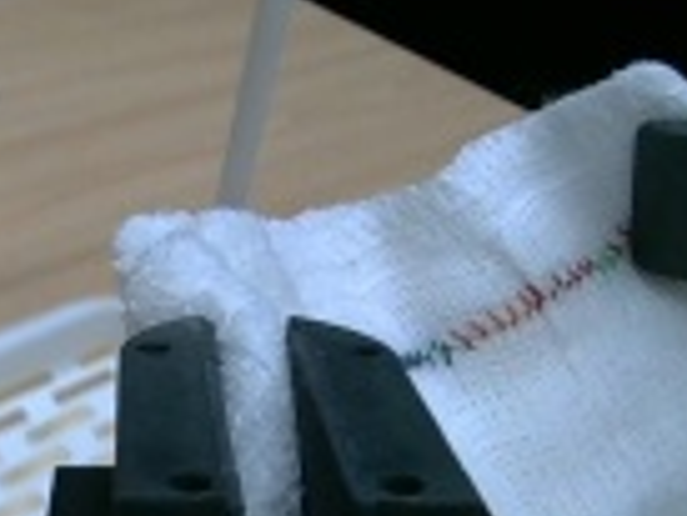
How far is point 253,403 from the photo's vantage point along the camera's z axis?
0.318ft

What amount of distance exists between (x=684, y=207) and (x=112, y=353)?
19.5 cm

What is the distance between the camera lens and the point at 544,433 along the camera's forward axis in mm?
131

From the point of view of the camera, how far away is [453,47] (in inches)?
56.27

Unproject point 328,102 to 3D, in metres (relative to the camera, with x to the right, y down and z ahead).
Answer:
(-0.010, -0.074, 0.536)

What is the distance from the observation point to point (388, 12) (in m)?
1.498

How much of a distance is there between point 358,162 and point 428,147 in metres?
0.044

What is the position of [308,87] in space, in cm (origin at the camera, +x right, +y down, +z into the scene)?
(-1.9, -8.3, 54.6)

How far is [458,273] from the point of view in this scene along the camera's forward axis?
13.3 centimetres

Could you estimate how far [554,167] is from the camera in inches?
6.16

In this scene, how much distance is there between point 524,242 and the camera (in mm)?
143

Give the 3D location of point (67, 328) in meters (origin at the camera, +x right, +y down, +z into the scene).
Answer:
(-0.077, 0.019, 0.298)

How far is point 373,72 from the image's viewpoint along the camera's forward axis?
1.906 ft

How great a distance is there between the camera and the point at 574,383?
5.40 inches

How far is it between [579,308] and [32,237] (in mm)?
265
